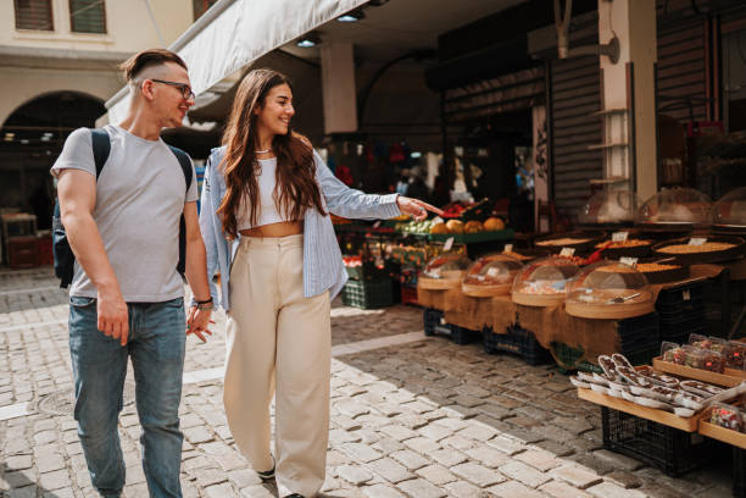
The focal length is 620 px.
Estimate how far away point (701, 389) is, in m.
3.645
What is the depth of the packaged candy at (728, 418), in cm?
321.3
